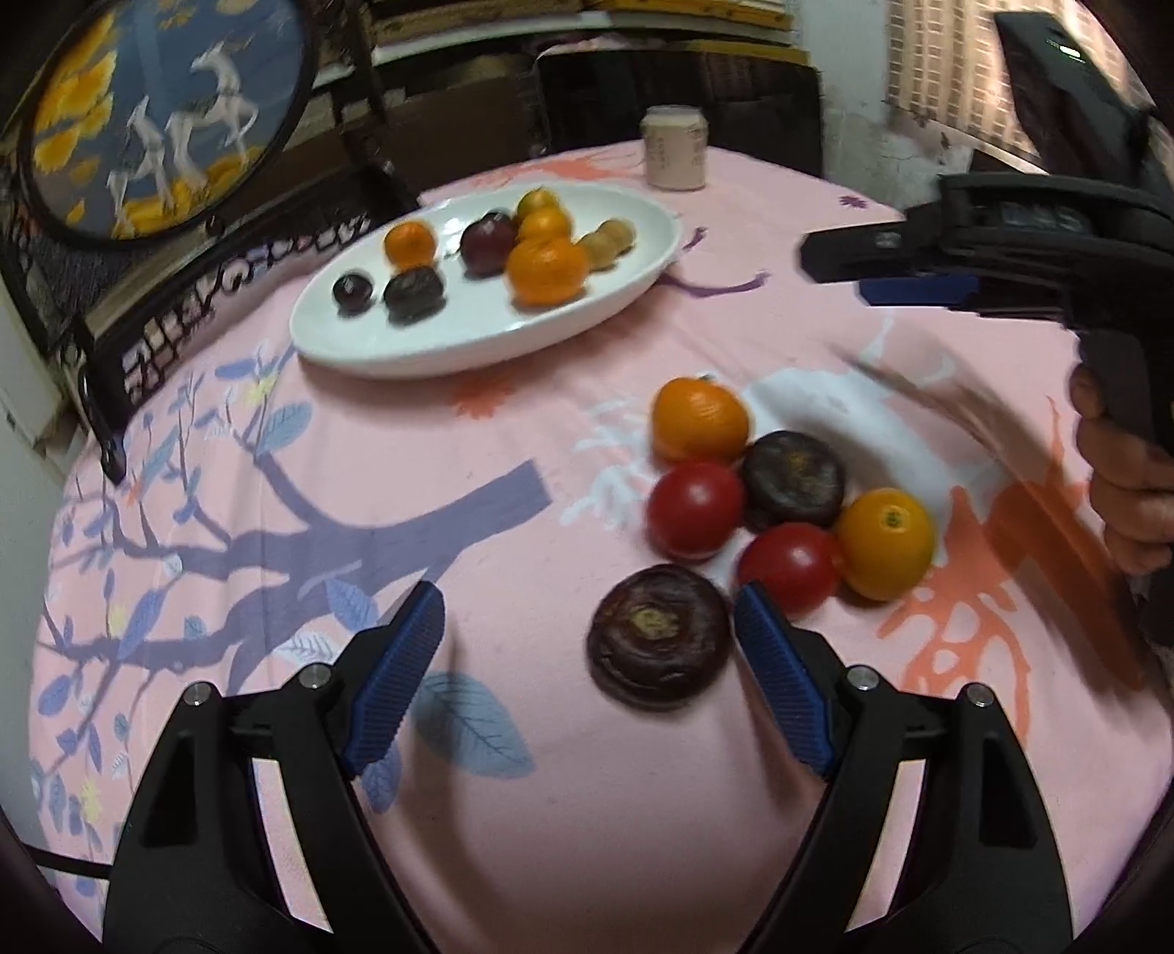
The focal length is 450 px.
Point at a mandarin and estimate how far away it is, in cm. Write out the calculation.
Position in the image: (701, 419)
Edge pixels: (649, 422), (749, 417)
Size in the image = √((749 - 649)² + (422 - 417)²) = 100 px
Actual size ≈ 3.5 cm
Distance = focal length × actual size / size in the image = 450 × 3.5 / 100 = 15.8 cm
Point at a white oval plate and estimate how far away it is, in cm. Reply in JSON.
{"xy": [448, 344], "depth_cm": 17.2}
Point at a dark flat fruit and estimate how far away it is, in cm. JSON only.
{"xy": [792, 480], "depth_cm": 13.7}
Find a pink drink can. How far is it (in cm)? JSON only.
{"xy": [674, 147], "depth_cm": 35.6}
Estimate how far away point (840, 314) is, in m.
0.229
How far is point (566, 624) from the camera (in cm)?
13.4
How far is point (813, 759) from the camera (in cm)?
6.0
